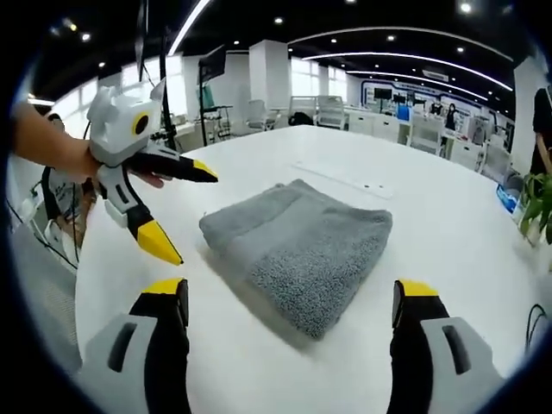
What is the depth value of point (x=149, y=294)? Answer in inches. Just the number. 2.8
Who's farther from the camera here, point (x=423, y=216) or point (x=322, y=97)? point (x=322, y=97)
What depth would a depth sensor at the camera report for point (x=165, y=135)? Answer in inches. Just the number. 26.8
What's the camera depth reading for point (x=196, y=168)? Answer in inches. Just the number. 8.2
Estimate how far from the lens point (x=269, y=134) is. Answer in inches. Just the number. 34.6
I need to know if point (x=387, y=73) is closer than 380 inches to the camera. Yes
